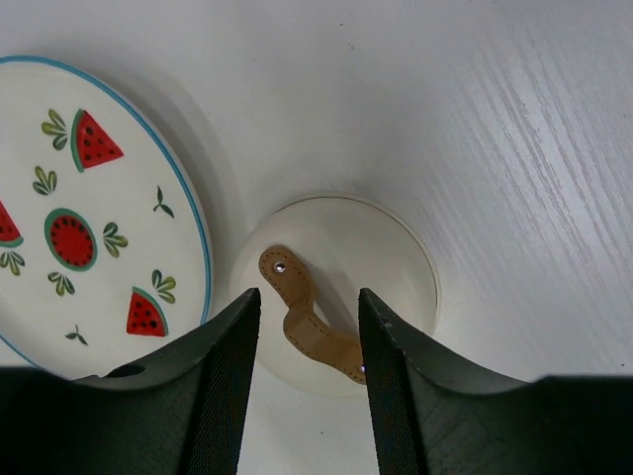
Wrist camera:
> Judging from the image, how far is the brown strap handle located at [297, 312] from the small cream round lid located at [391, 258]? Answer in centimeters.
Looks like 4.7 centimeters.
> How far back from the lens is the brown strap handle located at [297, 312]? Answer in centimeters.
About 16.9 centimeters.
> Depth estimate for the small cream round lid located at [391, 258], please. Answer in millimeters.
I'd estimate 169 millimeters.
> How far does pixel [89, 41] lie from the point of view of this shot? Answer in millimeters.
It's 206 millimeters away.
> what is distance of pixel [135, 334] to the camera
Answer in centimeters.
I'd say 24.9 centimeters.
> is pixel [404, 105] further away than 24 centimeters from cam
no
